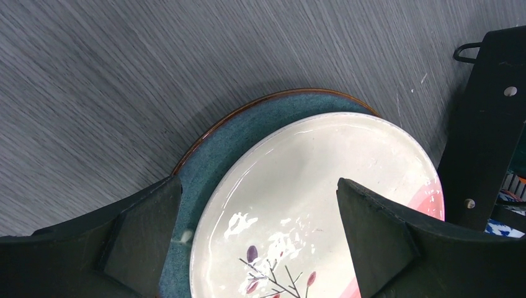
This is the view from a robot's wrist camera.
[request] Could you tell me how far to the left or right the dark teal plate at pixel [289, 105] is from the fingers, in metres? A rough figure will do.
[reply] right by 0.02 metres
